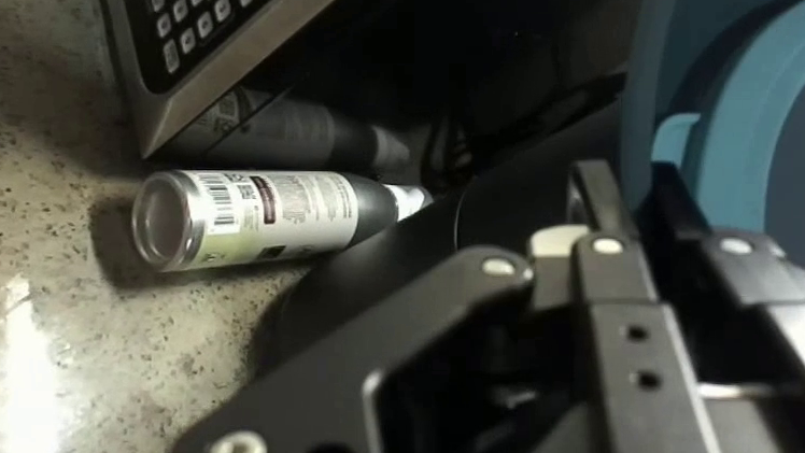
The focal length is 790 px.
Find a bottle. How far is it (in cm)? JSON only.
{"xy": [212, 217], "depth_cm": 40.5}
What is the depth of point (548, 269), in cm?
12.6
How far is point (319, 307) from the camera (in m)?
0.43
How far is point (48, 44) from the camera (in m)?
0.44
